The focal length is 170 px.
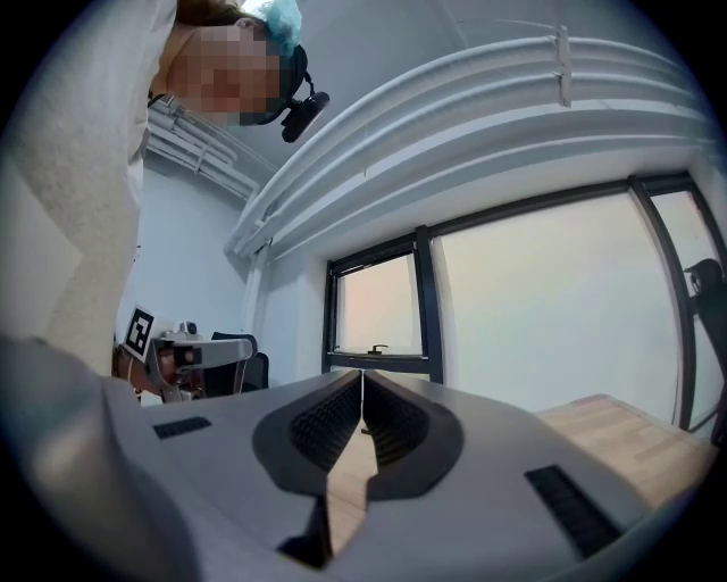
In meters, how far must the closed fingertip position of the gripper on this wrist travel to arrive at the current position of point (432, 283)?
0.98

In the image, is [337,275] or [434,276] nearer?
[434,276]

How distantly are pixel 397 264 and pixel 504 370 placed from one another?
38.38 inches

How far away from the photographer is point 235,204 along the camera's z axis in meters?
1.91

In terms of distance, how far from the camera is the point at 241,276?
1.90 metres

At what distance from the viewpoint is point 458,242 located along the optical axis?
102.8 cm

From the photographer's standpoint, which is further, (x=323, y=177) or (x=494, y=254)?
(x=323, y=177)

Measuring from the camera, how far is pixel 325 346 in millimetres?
1400

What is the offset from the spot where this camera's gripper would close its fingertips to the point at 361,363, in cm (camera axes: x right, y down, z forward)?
(0.0, 54.0, 108.5)

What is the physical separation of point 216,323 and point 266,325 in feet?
2.07

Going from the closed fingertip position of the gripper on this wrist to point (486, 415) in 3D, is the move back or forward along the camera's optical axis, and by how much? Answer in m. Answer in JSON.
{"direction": "back", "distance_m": 0.056}

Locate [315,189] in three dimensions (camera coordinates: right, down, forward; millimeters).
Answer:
(-318, -629, 1038)

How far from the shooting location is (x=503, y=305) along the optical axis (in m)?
0.78

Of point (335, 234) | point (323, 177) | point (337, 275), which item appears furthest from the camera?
point (337, 275)

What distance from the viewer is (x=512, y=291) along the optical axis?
763 mm

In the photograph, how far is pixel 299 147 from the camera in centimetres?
178.0

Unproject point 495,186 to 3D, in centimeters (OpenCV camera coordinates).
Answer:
(72.8, -52.6, 71.9)

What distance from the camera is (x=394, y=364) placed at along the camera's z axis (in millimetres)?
1043

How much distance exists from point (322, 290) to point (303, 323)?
13.87 inches

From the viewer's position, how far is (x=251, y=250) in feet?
5.61

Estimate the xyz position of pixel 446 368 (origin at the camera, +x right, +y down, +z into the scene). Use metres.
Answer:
(0.475, 0.484, 0.845)

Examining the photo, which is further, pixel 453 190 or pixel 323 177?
pixel 323 177

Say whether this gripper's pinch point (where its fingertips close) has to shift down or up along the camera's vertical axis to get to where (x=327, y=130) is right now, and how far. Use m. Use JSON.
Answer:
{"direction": "up", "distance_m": 0.823}

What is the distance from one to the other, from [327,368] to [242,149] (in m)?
2.63

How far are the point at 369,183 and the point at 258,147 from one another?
76.86 inches

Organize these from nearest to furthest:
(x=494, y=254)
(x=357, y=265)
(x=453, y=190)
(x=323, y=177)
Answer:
(x=453, y=190) < (x=494, y=254) < (x=323, y=177) < (x=357, y=265)

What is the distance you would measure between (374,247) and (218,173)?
205.8 centimetres
